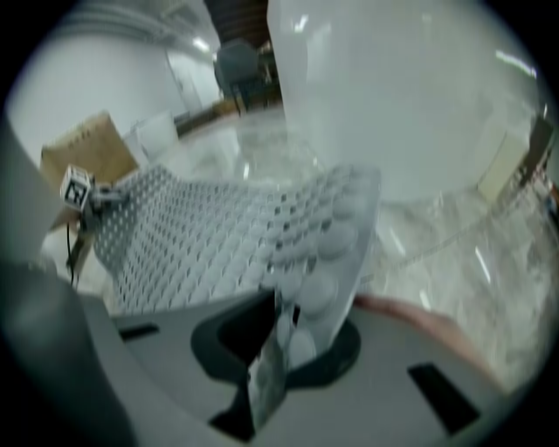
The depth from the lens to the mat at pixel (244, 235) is 6.9 in.
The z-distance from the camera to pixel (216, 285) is 5.7 in.
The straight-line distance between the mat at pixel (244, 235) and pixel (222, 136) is 31.5 in.
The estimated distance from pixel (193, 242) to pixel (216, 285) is 3.8 in.
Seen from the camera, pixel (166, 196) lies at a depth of 12.6 in.
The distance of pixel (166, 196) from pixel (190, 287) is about 12.9 in.
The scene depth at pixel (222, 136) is 26.6 in.
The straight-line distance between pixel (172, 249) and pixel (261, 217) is 7.2 in.
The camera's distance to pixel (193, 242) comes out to 7.8 in.
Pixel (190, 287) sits 5.8 in from the camera.
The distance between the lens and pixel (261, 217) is 7.4 in.
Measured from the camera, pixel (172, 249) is 8.1 in away.
